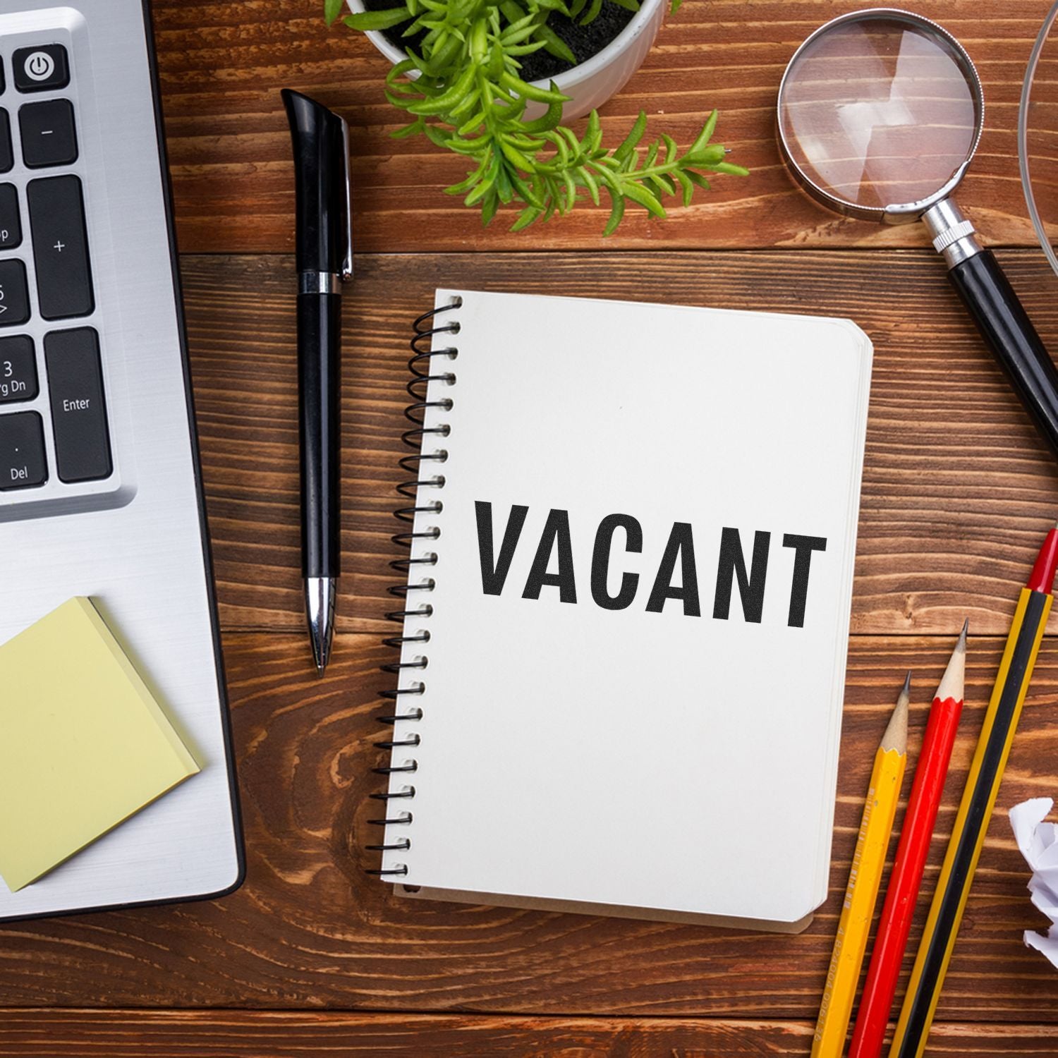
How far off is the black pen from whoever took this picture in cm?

35.2cm

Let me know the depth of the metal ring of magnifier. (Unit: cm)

34.9cm

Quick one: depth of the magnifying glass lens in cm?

35.3cm

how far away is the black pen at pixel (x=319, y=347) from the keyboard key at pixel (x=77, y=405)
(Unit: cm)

6.0cm

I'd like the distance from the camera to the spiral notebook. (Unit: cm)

35.2cm

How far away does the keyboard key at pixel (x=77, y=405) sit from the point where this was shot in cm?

32.4cm

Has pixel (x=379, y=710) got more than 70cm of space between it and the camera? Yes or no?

No

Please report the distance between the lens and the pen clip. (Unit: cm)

35.3cm

